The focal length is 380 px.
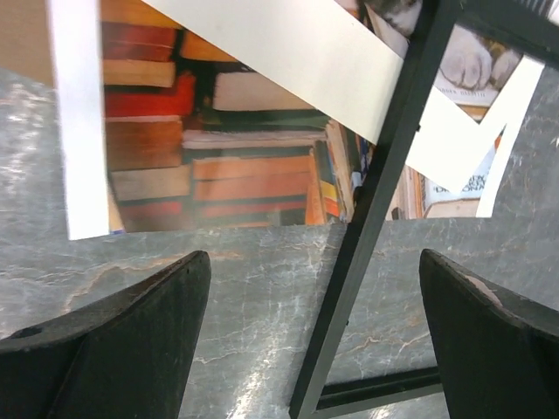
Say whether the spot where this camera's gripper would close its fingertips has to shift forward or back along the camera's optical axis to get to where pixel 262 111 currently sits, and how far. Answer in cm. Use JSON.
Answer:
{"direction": "forward", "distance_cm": 5.3}

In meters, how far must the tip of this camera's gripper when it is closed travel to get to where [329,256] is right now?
0.117

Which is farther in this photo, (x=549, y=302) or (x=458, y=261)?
(x=549, y=302)

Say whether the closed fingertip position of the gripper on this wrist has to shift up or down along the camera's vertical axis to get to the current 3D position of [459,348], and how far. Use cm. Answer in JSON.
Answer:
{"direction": "down", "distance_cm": 2.0}

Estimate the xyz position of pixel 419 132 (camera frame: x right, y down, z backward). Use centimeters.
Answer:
(9.2, -5.1, -24.0)

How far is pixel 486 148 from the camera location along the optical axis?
0.269 meters

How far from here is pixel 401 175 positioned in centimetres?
25.1

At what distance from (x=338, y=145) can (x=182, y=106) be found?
0.091m

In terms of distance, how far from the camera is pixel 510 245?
1.092ft

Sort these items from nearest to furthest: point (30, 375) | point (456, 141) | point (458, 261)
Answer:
point (30, 375)
point (456, 141)
point (458, 261)

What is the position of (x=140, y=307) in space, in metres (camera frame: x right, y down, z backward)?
(-0.033, 0.023, -0.093)

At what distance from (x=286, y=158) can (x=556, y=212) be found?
0.951 ft

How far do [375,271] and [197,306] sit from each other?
18.1 cm

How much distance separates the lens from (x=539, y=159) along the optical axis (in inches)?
11.60

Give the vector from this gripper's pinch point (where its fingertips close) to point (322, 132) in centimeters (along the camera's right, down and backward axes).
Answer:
(1.2, -6.4, -6.9)

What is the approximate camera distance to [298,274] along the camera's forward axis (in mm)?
260

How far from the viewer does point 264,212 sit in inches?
9.00

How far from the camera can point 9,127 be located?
0.170 m

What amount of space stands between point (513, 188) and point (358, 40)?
19.7cm

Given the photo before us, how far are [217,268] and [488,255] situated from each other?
0.247m

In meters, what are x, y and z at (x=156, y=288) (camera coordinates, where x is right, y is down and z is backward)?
(-0.033, 0.021, -0.105)

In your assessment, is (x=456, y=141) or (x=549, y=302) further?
(x=549, y=302)

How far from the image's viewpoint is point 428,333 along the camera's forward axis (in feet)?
1.135

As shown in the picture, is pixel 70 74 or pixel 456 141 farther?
pixel 456 141

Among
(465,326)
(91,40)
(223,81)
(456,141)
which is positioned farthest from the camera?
(456,141)

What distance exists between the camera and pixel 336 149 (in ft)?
0.740

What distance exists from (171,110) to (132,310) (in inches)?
4.75
